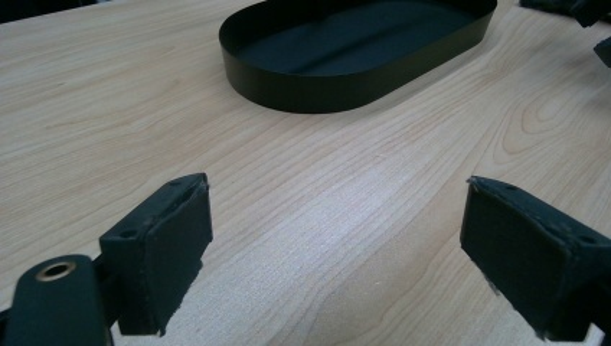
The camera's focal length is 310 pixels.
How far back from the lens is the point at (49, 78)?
Around 0.26 m.

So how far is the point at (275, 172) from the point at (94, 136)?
~0.13 m

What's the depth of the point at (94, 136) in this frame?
I'd say 0.21 m.

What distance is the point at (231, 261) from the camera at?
The camera is 0.15 m from the point at (231, 261).

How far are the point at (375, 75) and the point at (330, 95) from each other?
Close to 0.04 m.

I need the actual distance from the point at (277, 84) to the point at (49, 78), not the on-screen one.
Roughly 0.21 m in a straight line.

